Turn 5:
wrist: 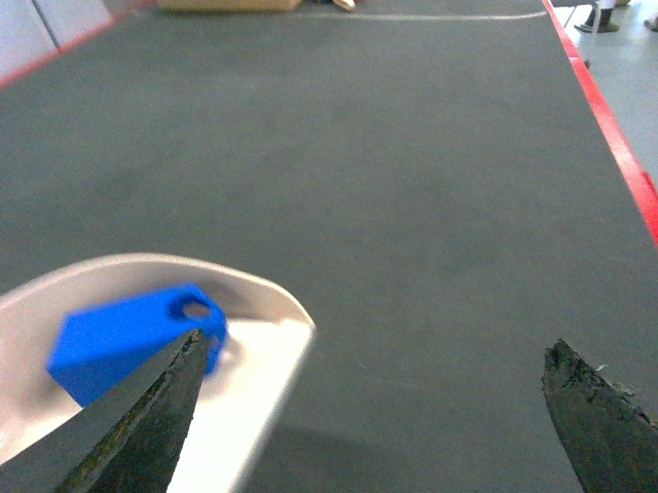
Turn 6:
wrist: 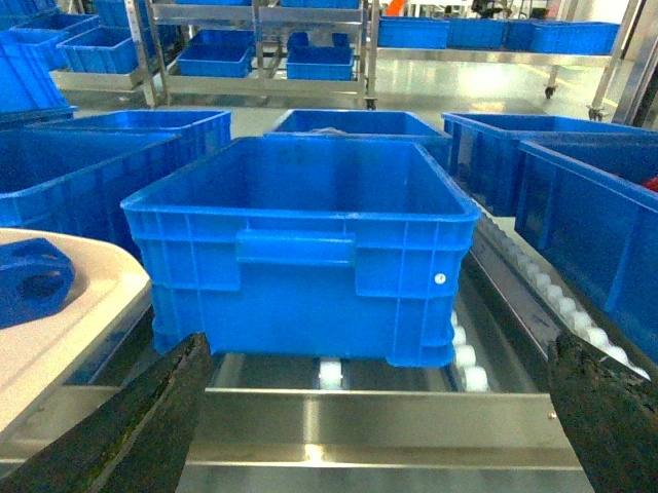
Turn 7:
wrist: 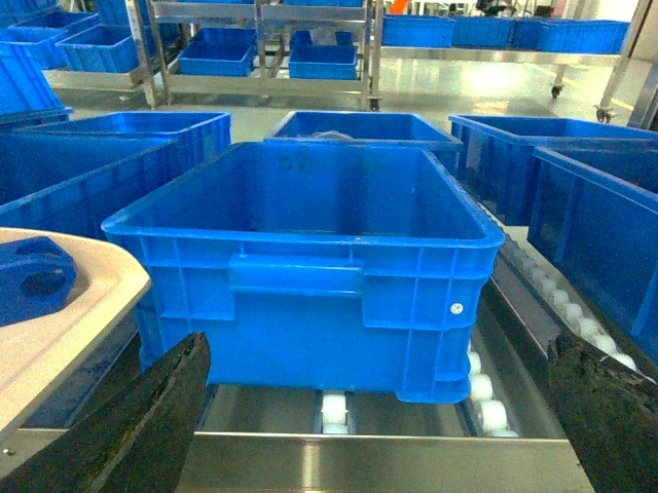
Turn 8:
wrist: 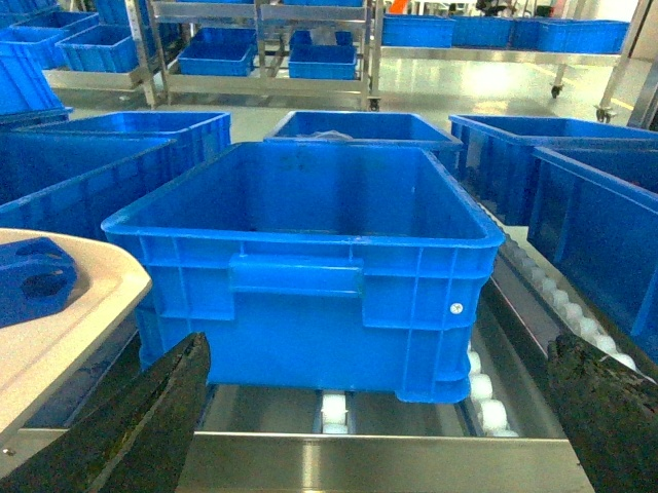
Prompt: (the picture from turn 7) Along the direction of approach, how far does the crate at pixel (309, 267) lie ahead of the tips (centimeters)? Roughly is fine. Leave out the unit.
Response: 18

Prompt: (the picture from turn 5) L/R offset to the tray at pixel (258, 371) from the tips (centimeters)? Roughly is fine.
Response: left 6

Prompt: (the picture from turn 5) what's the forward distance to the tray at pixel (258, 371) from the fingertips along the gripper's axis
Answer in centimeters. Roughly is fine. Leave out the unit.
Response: 10

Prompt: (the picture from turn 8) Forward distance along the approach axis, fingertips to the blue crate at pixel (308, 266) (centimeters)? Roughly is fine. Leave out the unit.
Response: 18

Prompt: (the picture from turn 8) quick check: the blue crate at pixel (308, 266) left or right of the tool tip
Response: left

